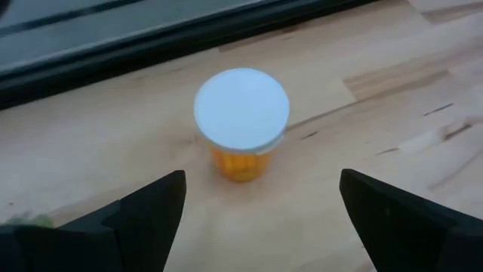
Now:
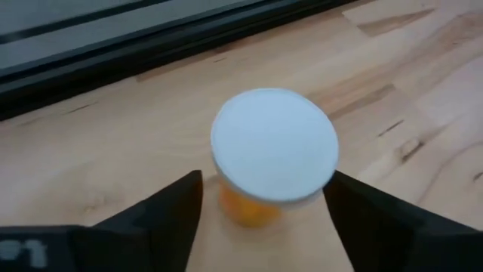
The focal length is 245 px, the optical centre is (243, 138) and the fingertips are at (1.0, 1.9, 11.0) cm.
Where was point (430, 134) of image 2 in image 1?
[478, 118]
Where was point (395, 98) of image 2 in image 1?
[448, 84]
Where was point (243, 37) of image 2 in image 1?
[309, 19]
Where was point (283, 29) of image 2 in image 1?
[348, 13]
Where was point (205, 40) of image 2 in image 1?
[270, 22]
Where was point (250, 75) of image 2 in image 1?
[313, 53]
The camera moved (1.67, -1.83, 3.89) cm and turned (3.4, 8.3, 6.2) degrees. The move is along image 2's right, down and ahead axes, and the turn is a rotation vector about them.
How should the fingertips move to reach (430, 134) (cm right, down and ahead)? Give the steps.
Match in image 1: (478, 118)
Lens distortion: small
Without the rotation = (478, 118) rotated by (-3.4, -8.3, -6.2) degrees = (415, 114)
Disparity in y = 114 − 134 = -20 px
Pixels from centre = 114 − 138 = -24 px
Depth = (focal length × move down − pixels from centre × move ahead) ÷ disparity = (245 × (-1.83) − (-24) × 3.89) ÷ (-20) = (-448.35 − (-93.36)) ÷ (-20) = -354.99 ÷ (-20) = 17.7 cm
Right of the camera ≈ 13.7 cm
Down from the camera ≈ -0.3 cm
From the fingertips = (right, down, depth) − fingertips = (13.7, -0.3, 17.7) − (1.0, 1.9, 11.0) = (12.7, -2.2, 6.7) cm
Would the fingertips close on that exact spot? no
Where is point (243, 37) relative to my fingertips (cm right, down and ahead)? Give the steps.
Match in image 1: (309, 19)
Lens distortion: small
Without the rotation = (309, 19) rotated by (-3.4, -8.3, -6.2) degrees = (259, 35)
Disparity in x = 259 − 243 = 16 px
Pixels from centre = 259 − 243 = 16 px
Depth = (focal length × move right − pixels from centre × move ahead) ÷ disparity = (245 × 1.67 − 16 × 3.89) ÷ 16 = (409.15 − 62.24) ÷ 16 = 346.91 ÷ 16 = 21.7 cm
Right of the camera = (x − centre x) × depth ÷ focal length = (243 − 243) × 21.7 ÷ 245 = 0.0 cm
Down from the camera = (y − centre y) × depth ÷ focal length = (37 − 138) × 21.7 ÷ 245 = -8.9 cm
From the fingertips = (right, down, depth) − fingertips = (0.0, -8.9, 21.7) − (1.0, 1.9, 11.0) = (-1.0, -10.8, 10.7) cm
Would the fingertips close on that exact spot? no
